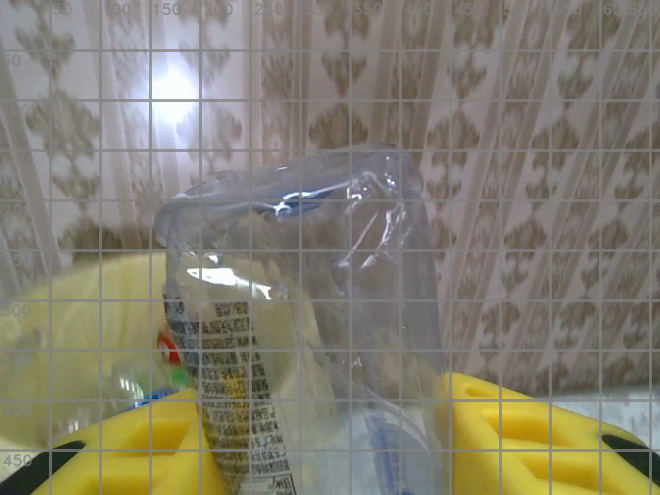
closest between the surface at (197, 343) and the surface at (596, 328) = The surface at (197, 343).
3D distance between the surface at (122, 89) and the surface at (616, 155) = 605 millimetres.
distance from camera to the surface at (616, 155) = 531 millimetres.
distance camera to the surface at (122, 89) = 397 millimetres.
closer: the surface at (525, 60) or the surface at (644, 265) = The surface at (525, 60).
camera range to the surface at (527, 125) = 491 millimetres.
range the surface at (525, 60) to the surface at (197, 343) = 511 millimetres.
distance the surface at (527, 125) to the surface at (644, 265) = 344 millimetres.
